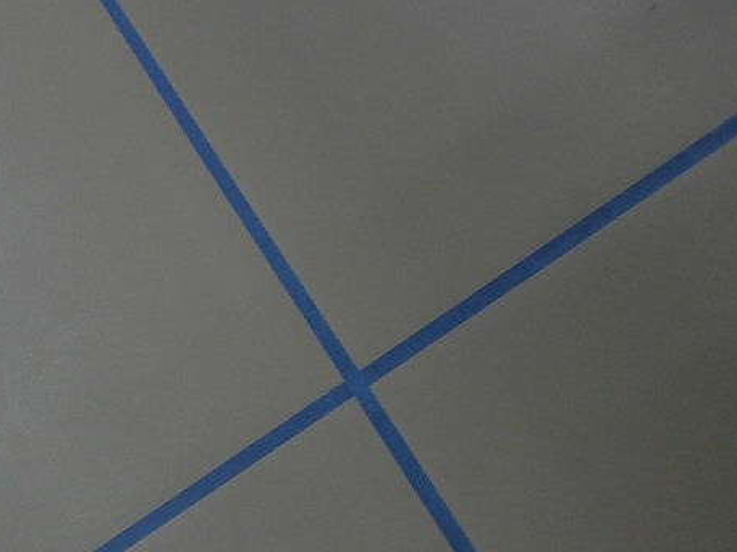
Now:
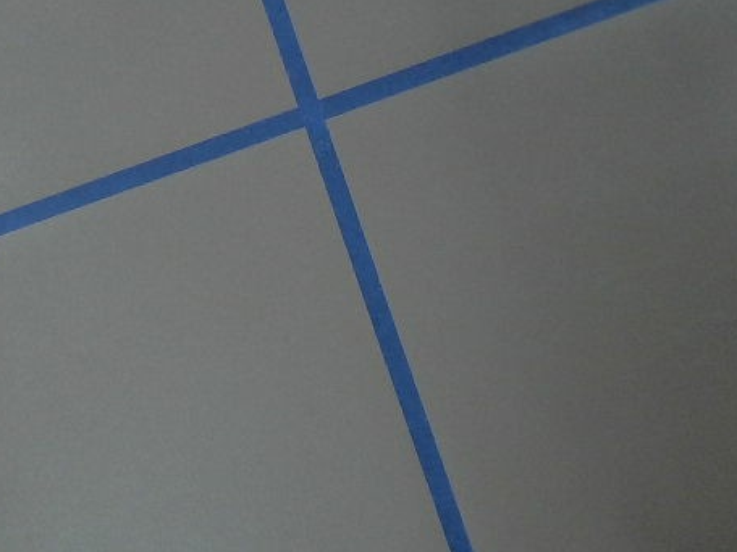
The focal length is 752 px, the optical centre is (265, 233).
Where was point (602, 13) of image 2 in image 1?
[567, 244]
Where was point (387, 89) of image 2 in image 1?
[411, 349]
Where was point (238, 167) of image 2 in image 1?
[309, 442]
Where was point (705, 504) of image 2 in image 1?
out of view
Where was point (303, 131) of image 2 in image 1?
[353, 400]
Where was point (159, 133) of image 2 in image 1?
[241, 428]
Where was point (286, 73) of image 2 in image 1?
[328, 356]
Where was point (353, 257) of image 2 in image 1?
[424, 499]
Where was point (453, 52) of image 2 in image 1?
[456, 306]
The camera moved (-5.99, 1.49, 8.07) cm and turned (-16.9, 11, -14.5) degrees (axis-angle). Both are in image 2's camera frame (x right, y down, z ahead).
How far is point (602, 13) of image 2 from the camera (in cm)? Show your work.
Match in image 1: (567, 244)
Lens distortion: small
Without the rotation = (567, 244) rotated by (16.9, -11, 14.5) degrees = (431, 81)
Shift in x = 431 - 602 = -171 px
Pixels from centre = 431 - 265 = 166 px
Depth = (focal length * move right - pixels from centre * move ahead) / shift = (752 * (-5.99) - 166 * 8.07) / (-171) = (-4504.48 - 1339.62) / (-171) = -5844.1 / (-171) = 34.2 cm
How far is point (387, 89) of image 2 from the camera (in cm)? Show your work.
Match in image 1: (411, 349)
Lens distortion: small
Without the rotation = (411, 349) rotated by (16.9, -11, 14.5) degrees = (260, 141)
Shift in x = 260 - 387 = -127 px
Pixels from centre = 260 - 265 = -5 px
Depth = (focal length * move right - pixels from centre * move ahead) / shift = (752 * (-5.99) - (-5) * 8.07) / (-127) = (-4504.48 - (-40.35)) / (-127) = -4464.13 / (-127) = 35.2 cm
